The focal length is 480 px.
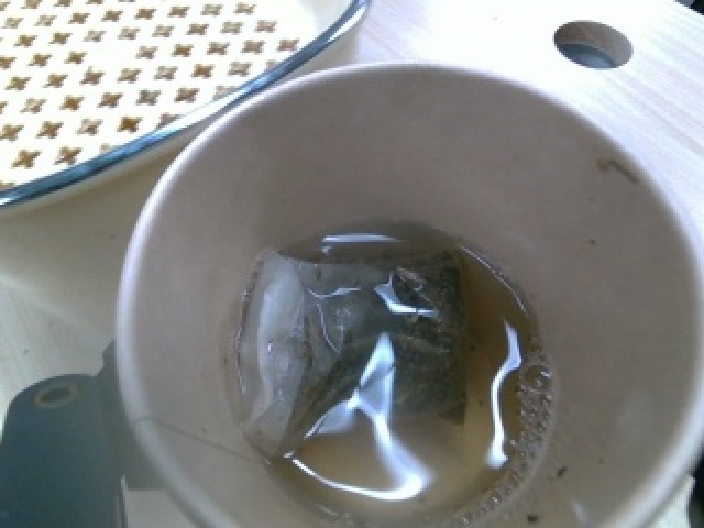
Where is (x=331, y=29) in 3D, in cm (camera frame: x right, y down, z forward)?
(-0.4, -4.5, 9.1)

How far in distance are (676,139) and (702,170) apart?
2.4 cm

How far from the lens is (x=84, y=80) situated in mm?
142

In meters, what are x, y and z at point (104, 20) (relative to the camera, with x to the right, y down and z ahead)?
(-0.083, -0.081, 0.155)

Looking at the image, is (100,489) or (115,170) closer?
(100,489)

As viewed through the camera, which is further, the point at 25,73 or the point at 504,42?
the point at 504,42

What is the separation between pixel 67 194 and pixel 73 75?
0.074 meters

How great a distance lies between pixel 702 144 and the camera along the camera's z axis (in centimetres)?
27.7

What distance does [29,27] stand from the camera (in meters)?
0.153

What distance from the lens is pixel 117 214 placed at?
0.285 ft

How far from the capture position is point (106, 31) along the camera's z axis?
153 mm

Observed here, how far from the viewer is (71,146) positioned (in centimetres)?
12.8

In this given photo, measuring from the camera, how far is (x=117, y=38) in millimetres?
151

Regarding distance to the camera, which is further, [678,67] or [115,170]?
[678,67]

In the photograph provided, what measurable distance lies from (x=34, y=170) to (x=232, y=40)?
0.071m

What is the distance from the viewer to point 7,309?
0.213 metres

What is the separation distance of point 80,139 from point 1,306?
0.133m
